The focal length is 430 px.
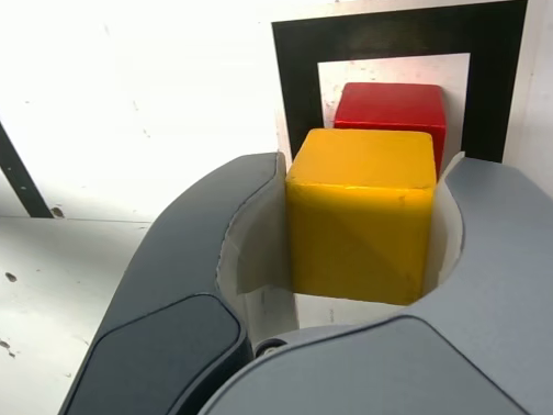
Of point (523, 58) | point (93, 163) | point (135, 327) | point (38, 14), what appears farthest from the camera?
point (93, 163)

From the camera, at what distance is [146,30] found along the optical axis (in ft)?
0.633

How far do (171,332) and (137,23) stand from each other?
166 millimetres

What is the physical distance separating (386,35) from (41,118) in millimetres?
190

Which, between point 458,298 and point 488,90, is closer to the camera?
point 458,298

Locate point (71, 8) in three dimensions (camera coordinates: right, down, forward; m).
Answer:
(-0.094, -0.092, 0.196)

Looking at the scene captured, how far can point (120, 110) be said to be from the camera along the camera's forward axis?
0.223 m

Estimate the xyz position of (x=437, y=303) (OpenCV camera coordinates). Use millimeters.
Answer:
(24, 15, 64)

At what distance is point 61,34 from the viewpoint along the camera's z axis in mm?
205

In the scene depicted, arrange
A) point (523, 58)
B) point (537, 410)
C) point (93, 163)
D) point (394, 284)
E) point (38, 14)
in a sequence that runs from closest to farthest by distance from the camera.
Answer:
point (537, 410) < point (394, 284) < point (523, 58) < point (38, 14) < point (93, 163)

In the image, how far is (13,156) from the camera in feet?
0.859

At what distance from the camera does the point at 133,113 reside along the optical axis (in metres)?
0.222

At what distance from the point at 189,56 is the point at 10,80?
0.351 ft

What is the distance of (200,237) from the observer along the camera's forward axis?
0.088 meters

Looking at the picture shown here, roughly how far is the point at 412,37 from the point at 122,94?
141 millimetres

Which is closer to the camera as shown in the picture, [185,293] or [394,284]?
[185,293]

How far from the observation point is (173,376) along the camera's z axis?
0.064 m

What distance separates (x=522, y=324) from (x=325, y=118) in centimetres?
15.0

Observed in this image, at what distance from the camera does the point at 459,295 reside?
0.065 m

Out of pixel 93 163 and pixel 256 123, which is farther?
pixel 93 163

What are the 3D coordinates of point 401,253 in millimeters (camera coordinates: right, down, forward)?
(32, 12, 111)

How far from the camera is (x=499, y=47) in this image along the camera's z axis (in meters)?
0.162

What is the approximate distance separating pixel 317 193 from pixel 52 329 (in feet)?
1.174
